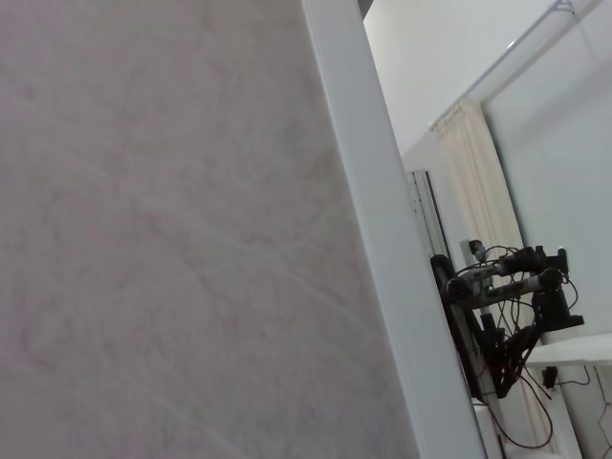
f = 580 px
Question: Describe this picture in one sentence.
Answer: A tilted view shows a large greyish-pink surface with a white edge in front, with black robotic-looking equipment and cables, a cream curtain and pale walls behind it.

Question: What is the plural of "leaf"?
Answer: The plural of "leaf" is "leaves".

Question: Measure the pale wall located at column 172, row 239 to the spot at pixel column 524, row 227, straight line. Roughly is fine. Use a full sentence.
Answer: A straight line from the pale wall located at column 172, row 239 to the spot at pixel column 524, row 227 would be 2275 mm long.

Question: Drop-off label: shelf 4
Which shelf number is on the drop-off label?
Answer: The drop-off label says shelf 4.

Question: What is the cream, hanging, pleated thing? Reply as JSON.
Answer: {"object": "curtain"}

